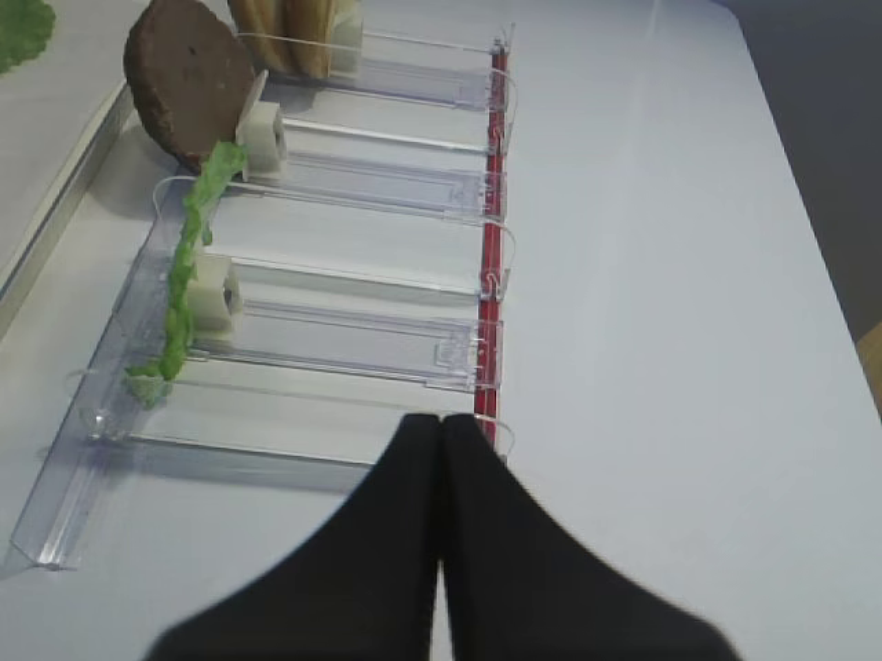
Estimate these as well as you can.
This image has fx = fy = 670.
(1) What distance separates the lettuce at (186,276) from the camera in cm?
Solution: Approximately 23.5 cm
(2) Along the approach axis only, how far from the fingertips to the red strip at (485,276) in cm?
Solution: Approximately 24.9 cm
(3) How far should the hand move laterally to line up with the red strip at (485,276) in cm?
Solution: Right: 2.5 cm
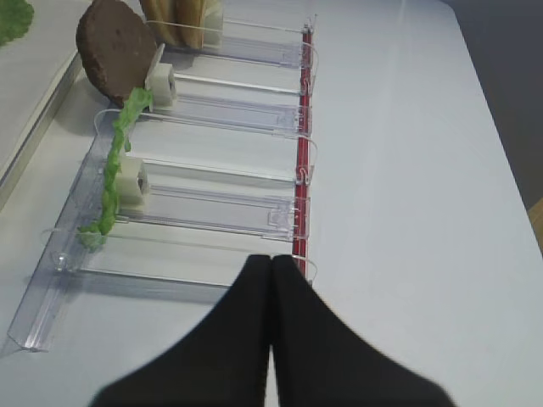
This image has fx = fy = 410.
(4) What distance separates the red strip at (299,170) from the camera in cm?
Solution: Approximately 37.3 cm
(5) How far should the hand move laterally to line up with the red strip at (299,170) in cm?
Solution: Right: 2.5 cm
